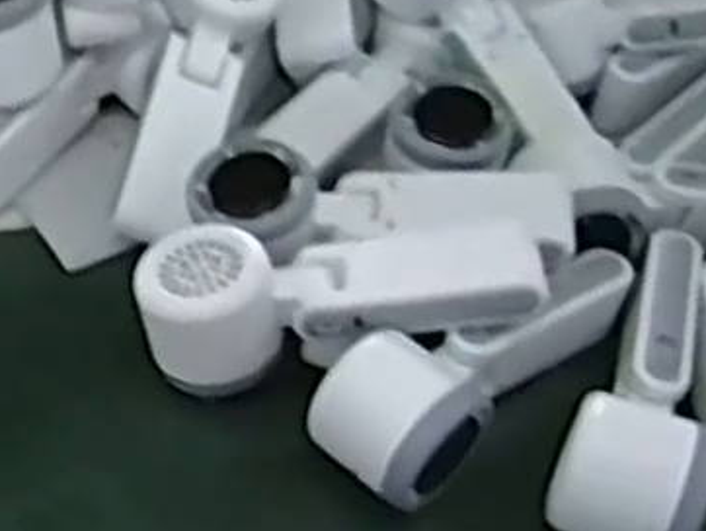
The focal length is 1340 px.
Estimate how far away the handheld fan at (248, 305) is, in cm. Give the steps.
Opposite edges: (145, 336), (531, 237)
Physical size ≈ 17.1 cm
Size in pixels = √((531 − 145)² + (336 − 237)²) = 398 px
Distance from the camera = focal length × physical size ÷ size in pixels = 1340 × 17.1 ÷ 398 = 57.6 cm
